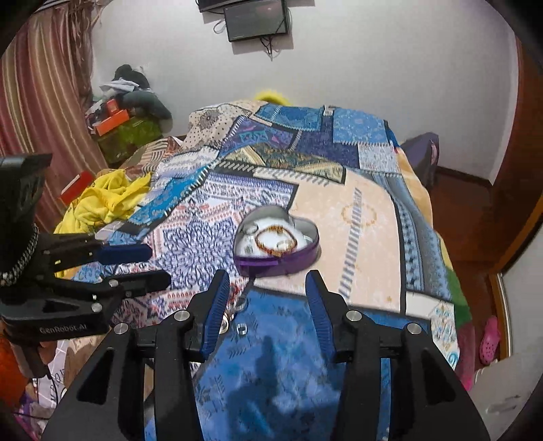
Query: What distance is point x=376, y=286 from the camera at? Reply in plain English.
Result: The distance between the lens and point x=376, y=286 is 19 centimeters.
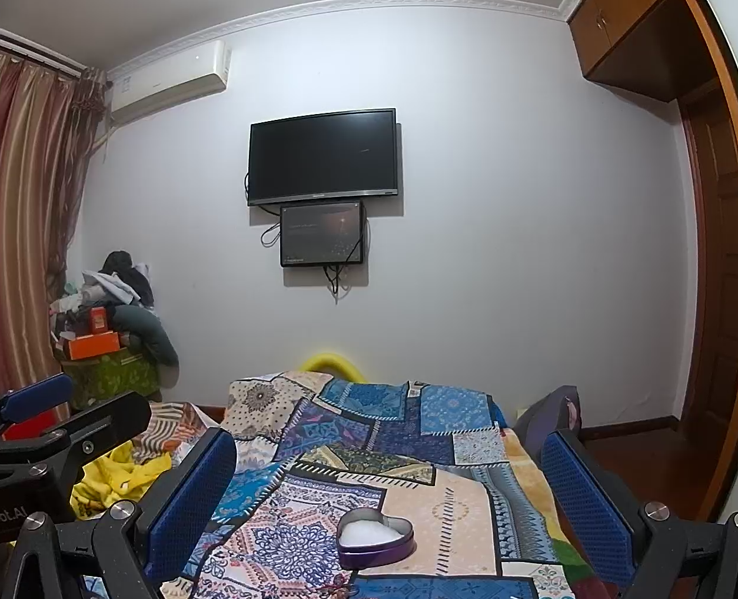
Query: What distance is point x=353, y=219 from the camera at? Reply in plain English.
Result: The distance between the lens and point x=353, y=219 is 162 centimeters.
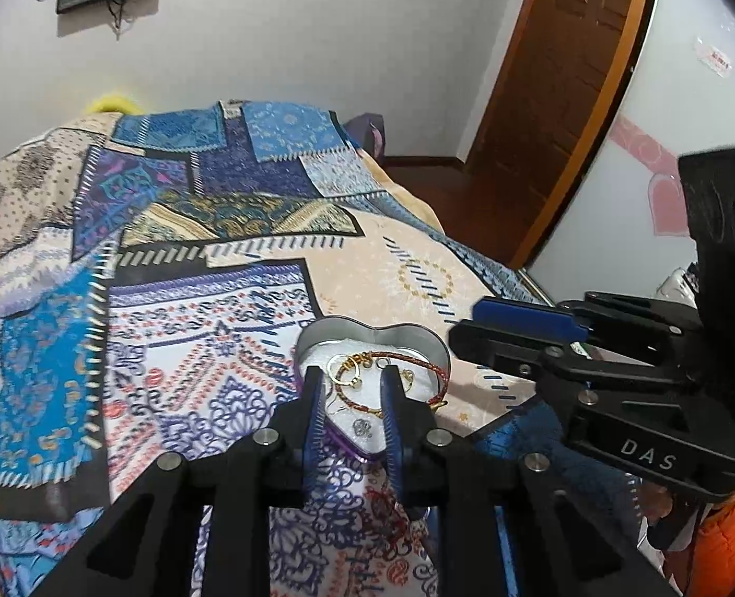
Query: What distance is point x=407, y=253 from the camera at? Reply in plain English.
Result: The distance between the lens and point x=407, y=253 is 33 centimeters.
